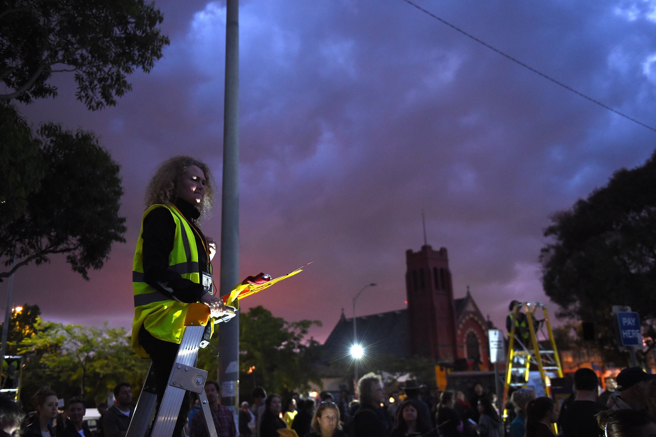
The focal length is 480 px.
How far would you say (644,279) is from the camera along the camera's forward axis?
23547 mm

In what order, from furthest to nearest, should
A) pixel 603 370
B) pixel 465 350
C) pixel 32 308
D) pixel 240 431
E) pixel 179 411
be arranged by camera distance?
pixel 465 350, pixel 32 308, pixel 603 370, pixel 240 431, pixel 179 411

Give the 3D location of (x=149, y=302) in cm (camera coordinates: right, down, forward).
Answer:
(-89, 41, 239)

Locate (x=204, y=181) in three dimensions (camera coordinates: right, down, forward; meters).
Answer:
(-0.75, -0.22, 2.95)

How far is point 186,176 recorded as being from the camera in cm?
281

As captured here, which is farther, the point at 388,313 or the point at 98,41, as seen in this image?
the point at 388,313

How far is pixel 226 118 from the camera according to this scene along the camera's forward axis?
6898 mm

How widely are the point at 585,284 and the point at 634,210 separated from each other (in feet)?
16.7

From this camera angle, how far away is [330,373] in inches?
2408

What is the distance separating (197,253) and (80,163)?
1101 cm

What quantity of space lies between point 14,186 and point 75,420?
4.78 metres

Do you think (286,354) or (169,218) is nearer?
(169,218)

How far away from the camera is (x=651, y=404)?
3168 mm

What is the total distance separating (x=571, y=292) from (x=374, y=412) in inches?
998

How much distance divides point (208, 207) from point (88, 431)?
5.25 metres

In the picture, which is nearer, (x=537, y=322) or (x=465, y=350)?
(x=537, y=322)

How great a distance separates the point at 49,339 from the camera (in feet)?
96.4

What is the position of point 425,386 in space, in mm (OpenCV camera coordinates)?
(3376, 5796, 16641)

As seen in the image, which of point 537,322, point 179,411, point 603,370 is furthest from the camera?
point 603,370

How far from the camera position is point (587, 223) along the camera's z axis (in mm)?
27719

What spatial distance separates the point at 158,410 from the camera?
2.08 m

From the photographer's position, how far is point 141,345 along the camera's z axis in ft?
7.94

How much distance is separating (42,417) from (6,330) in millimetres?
22429
